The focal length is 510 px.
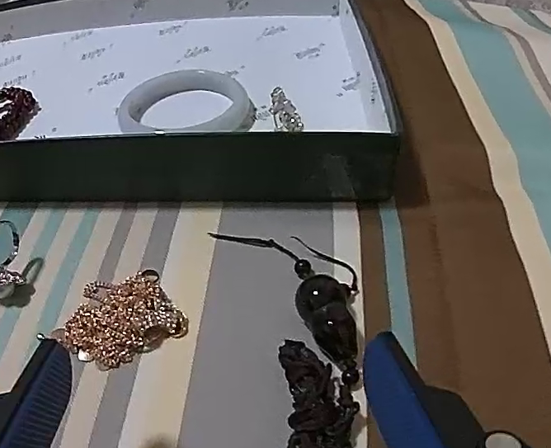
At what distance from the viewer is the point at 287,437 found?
143 millimetres

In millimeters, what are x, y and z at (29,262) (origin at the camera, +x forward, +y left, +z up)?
(193, 103, -17)

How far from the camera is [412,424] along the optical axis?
89 millimetres

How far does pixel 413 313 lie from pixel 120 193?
0.435 ft

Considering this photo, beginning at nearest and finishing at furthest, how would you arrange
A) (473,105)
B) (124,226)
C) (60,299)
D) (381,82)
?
(60,299)
(124,226)
(381,82)
(473,105)

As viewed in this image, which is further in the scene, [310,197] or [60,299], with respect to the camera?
[310,197]

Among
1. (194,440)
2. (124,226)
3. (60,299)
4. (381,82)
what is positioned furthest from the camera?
(381,82)

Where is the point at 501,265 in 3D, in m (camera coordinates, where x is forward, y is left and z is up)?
(0.188, -0.091, -0.016)

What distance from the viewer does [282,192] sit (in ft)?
0.696

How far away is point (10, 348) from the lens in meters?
0.163

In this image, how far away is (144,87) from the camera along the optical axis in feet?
0.898

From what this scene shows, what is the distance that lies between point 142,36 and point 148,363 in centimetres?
26.9

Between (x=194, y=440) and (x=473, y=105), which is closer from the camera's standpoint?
(x=194, y=440)

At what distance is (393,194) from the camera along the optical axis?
0.219 m

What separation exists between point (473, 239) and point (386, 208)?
0.130 feet

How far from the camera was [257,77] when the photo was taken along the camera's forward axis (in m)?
0.294

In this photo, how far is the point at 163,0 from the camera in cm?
35.3

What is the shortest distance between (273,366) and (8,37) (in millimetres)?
366

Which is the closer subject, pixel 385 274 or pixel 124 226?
pixel 385 274

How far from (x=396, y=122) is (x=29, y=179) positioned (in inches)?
6.36

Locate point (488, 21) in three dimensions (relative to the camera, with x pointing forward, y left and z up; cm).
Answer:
(40.8, -20.0, 18.3)

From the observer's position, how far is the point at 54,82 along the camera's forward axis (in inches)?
11.99

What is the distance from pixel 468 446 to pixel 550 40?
371mm
